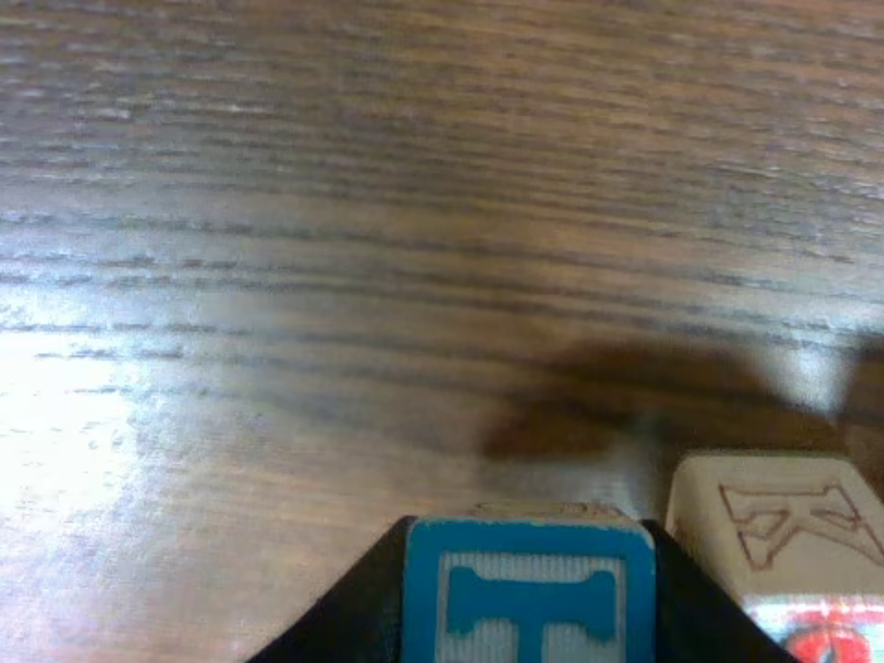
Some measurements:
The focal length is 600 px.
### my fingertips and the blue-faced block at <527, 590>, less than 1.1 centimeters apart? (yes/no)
no

